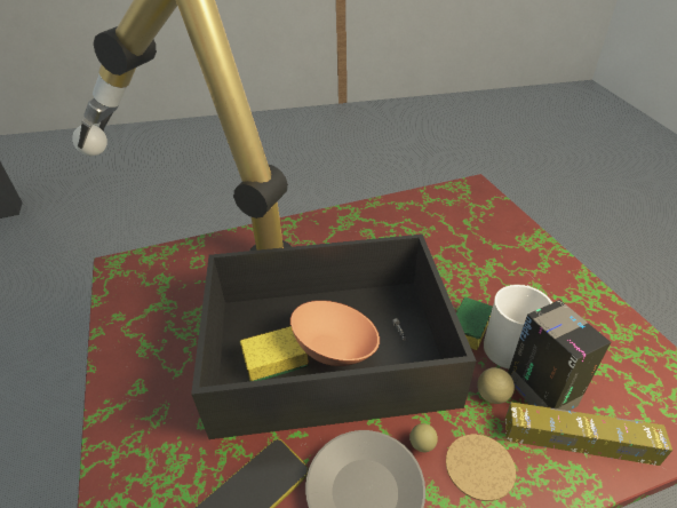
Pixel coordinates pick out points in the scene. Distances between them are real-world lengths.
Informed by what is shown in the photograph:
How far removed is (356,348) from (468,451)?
244 millimetres

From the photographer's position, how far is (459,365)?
0.69 meters

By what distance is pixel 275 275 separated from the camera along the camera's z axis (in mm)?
925

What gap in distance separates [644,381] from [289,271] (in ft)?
2.08

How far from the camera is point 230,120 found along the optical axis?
82.0 cm

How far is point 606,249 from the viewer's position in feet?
7.57

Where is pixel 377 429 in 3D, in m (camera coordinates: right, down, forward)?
(0.061, 0.270, 0.740)

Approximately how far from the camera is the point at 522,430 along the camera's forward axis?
2.284ft

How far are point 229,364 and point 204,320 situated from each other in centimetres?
11.9

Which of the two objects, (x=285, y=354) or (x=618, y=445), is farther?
(x=285, y=354)

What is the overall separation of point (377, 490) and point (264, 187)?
21.07 inches

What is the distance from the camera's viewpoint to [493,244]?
1078mm

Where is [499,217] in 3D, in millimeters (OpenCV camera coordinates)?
(381, -85, 1153)

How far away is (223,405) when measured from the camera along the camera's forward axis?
0.68 m

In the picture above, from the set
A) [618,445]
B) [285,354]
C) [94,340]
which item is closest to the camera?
[618,445]

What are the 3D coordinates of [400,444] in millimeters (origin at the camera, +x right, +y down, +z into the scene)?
(90, 275, 696)

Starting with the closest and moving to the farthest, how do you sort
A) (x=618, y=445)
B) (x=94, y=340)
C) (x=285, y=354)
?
(x=618, y=445) → (x=285, y=354) → (x=94, y=340)

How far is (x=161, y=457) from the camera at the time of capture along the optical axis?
714 mm

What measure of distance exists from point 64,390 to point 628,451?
5.923ft

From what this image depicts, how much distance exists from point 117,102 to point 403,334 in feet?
2.36

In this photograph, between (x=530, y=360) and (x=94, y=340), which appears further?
(x=94, y=340)

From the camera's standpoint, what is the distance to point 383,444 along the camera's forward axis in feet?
2.31
